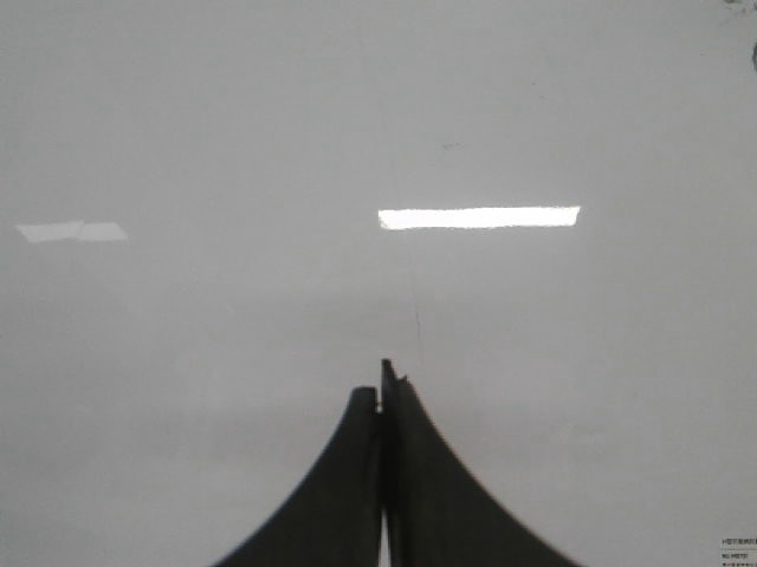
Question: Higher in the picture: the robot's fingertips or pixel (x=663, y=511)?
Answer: The robot's fingertips are higher in the picture.

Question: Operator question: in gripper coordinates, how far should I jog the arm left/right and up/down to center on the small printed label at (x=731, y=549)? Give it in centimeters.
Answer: It's 18.6 centimeters right and 17.8 centimeters down.

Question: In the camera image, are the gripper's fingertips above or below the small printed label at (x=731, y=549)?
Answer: In the camera image, the gripper's fingertips are above the small printed label at (x=731, y=549).

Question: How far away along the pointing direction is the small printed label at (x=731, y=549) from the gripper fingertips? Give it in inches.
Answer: I'd say 5.6 inches.

